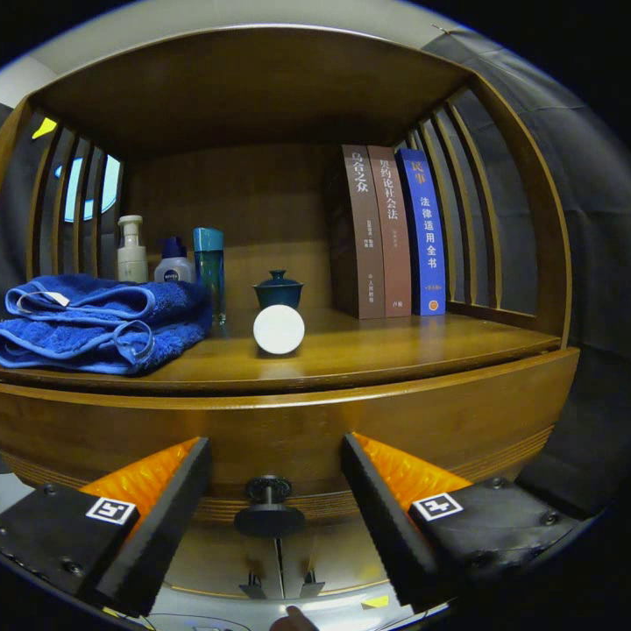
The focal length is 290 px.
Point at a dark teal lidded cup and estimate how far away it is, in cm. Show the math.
Pixel: (278, 288)
Edges: (254, 290), (301, 289)
Apparent size = √((301 - 254)² + (290 - 289)²) = 47 px
True size ≈ 6.4 cm
Distance = focal length × true size / apparent size = 290 × 6.4 / 47 = 39.5 cm
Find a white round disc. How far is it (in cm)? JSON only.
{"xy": [279, 329], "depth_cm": 19.7}
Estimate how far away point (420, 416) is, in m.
0.14
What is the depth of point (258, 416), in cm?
13.4
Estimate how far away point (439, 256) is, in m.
0.32
